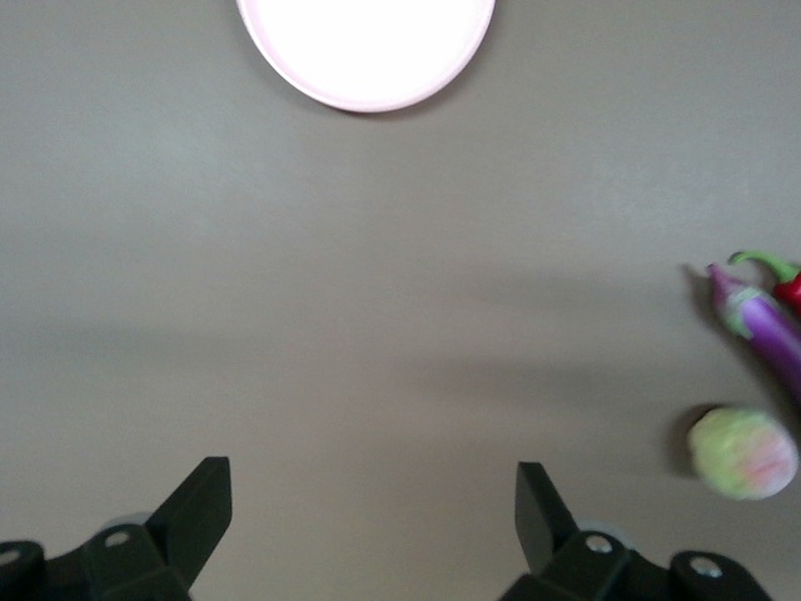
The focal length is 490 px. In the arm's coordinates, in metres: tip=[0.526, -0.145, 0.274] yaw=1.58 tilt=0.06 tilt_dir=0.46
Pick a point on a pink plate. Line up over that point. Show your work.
Pink plate: pixel (366, 50)
Where the gripper would land: (384, 330)
Error right in the image ~ -0.008 m
Error up in the image ~ 0.231 m
Image right, in the arm's axes = (cos(yaw), sin(yaw)) = (cos(1.58), sin(1.58)) = (-0.009, 1.000)
Image up, in the arm's axes = (-sin(yaw), cos(yaw)) = (-1.000, -0.009)
Move = error right * image right + error up * image up = -0.008 * (-0.009, 1.000) + 0.231 * (-1.000, -0.009) = (-0.231, -0.010) m
Goal = tip + move = (0.526, -0.145) + (-0.231, -0.010) = (0.295, -0.155) m
Distance to move = sqrt((-0.231)**2 + (-0.010)**2) = 0.231 m
Lined up already (within 0.02 m)? 0.231 >= 0.02, so no
